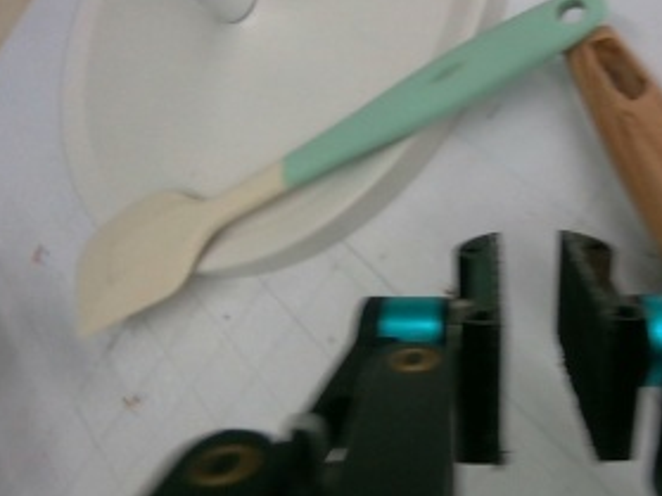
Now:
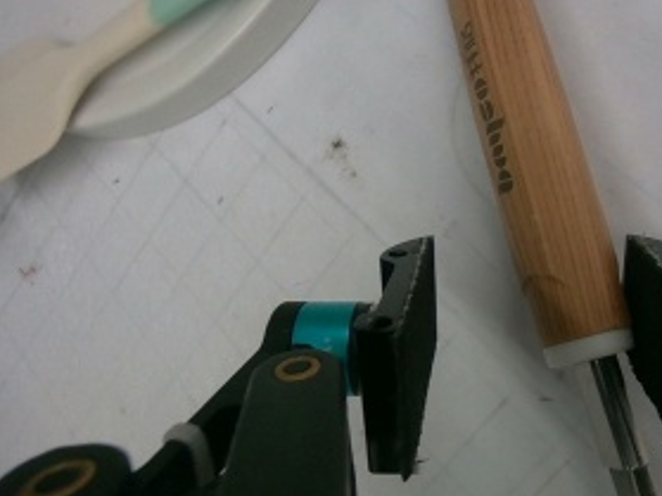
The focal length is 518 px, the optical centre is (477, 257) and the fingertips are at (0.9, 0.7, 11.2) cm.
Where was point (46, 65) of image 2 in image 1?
[179, 216]
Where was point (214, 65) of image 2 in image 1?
[335, 219]
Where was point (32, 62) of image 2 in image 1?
[164, 213]
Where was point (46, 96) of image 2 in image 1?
[177, 244]
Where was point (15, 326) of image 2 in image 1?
[114, 455]
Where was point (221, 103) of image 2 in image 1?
[333, 248]
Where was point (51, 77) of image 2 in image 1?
[183, 227]
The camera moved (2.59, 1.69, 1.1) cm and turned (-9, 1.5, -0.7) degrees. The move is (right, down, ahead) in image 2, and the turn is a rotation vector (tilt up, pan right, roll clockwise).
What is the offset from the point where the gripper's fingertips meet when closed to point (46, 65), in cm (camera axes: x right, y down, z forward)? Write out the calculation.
Match in image 1: (179, 216)
Lens distortion: small
Corrected for the turn = (179, 216) rotated by (9, -1.5, 0.7) degrees = (154, 127)
Shift in x = 154 - 46 = 108 px
Pixels from centre = 154 - 477 = -323 px
Depth = (focal length · move right - pixels from centre · move ahead) / shift = (518 · 2.59 - (-323) · 1.1) / 108 = (1341.62 - (-355.3)) / 108 = 1696.92 / 108 = 15.7 cm
Right of the camera ≈ -13.2 cm
Down from the camera ≈ -5.9 cm
From the fingertips = (right, down, depth) - fingertips = (-13.2, -5.9, 15.7) - (0.9, 0.7, 11.2) = (-14.1, -6.6, 4.5) cm
Between the fingers? no
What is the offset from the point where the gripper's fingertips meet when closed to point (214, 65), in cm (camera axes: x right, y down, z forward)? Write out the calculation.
Match in image 1: (335, 219)
Lens distortion: small
Corrected for the turn = (335, 219) rotated by (9, -1.5, 0.7) degrees = (318, 133)
Shift in x = 318 - 214 = 104 px
Pixels from centre = 318 - 477 = -159 px
Depth = (focal length · move right - pixels from centre · move ahead) / shift = (518 · 2.59 - (-159) · 1.1) / 104 = (1341.62 - (-174.9)) / 104 = 1516.52 / 104 = 14.6 cm
Right of the camera = (x - centre x) · depth / focal length = (214 - 477) · 14.6 / 518 = -7.4 cm
Down from the camera = (y - centre y) · depth / focal length = (65 - 257) · 14.6 / 518 = -5.4 cm
From the fingertips = (right, down, depth) - fingertips = (-7.4, -5.4, 14.6) - (0.9, 0.7, 11.2) = (-8.3, -6.1, 3.4) cm
Between the fingers? no
